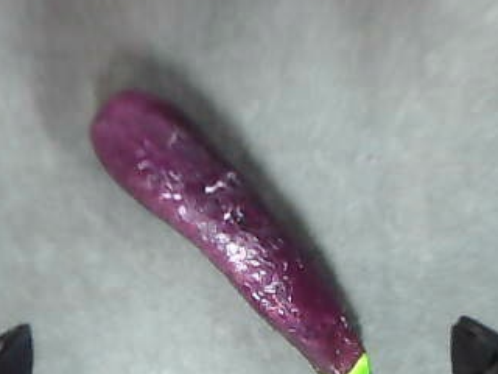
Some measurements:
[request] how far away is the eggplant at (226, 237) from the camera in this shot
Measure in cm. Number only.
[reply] 27
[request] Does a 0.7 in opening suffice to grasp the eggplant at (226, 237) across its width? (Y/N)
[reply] N.
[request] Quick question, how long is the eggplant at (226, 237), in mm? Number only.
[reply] 153
